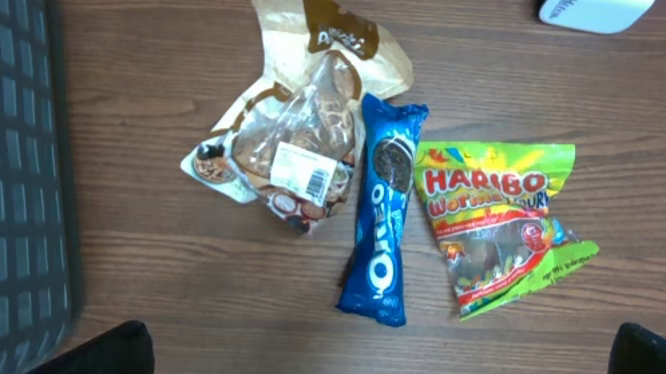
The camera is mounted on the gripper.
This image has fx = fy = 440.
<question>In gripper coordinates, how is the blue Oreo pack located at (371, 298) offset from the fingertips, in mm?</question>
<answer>Left 3 mm; down 164 mm; forward 214 mm.</answer>
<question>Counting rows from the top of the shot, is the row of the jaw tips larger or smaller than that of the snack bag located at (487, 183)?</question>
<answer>Larger.</answer>
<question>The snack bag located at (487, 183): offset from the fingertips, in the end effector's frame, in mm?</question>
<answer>Right 100 mm; down 91 mm; forward 283 mm.</answer>
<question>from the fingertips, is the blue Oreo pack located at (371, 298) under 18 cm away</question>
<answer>No.</answer>
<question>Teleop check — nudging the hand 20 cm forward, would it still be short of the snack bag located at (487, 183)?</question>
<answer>Yes.</answer>
